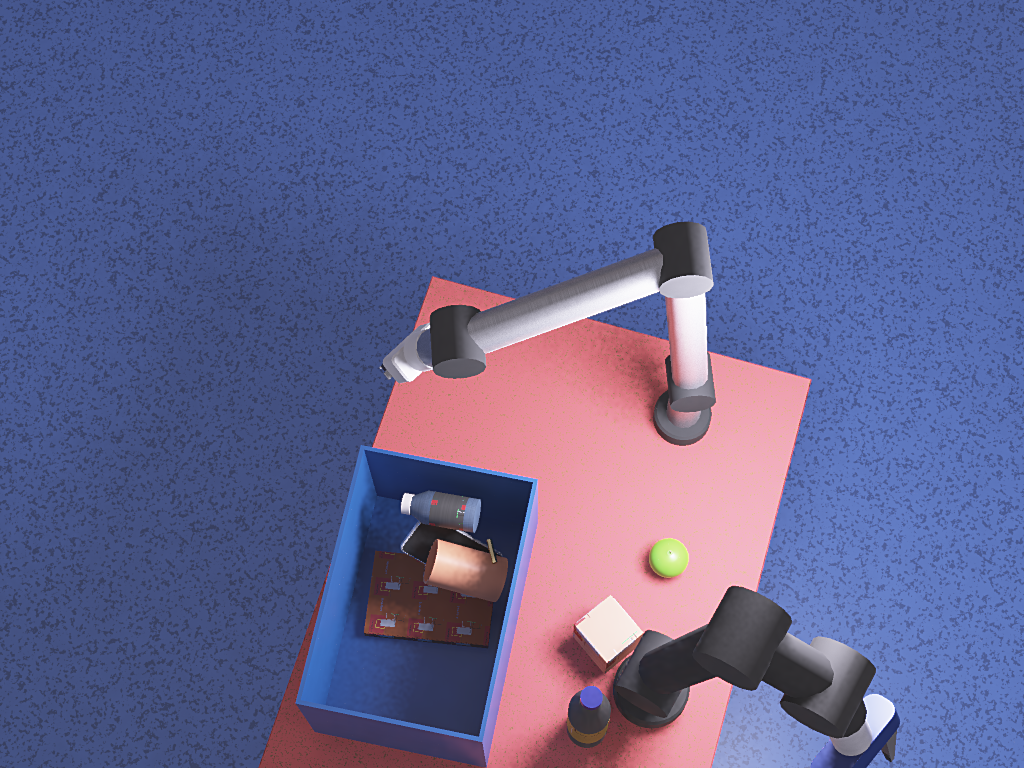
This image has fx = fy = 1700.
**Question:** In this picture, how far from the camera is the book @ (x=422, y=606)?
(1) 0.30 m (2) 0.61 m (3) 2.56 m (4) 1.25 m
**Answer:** (3)

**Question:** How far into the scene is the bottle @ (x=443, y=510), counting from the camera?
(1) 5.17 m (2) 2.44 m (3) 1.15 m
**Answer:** (2)

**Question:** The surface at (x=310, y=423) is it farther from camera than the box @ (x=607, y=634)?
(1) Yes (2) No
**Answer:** (1)

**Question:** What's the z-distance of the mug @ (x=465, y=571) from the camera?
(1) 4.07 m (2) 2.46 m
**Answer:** (2)

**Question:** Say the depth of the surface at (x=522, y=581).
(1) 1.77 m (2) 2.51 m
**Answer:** (2)

